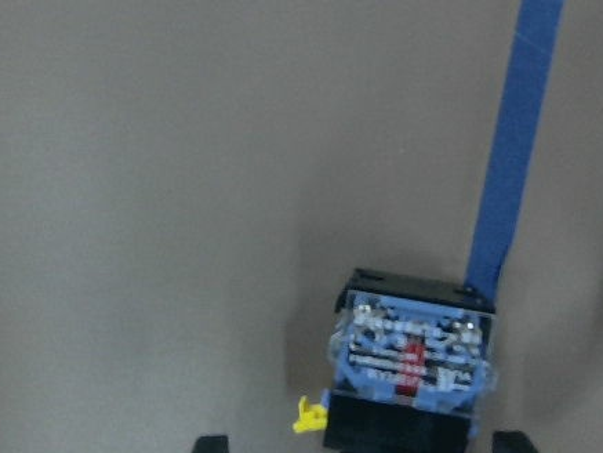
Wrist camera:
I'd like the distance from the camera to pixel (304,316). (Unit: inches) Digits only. 6.9
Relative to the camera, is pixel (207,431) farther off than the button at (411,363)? Yes
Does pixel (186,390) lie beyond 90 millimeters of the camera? Yes
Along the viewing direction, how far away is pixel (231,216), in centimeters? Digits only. 17.5
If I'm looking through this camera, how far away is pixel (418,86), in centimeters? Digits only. 16.5
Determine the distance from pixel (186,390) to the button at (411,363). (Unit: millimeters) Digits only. 71
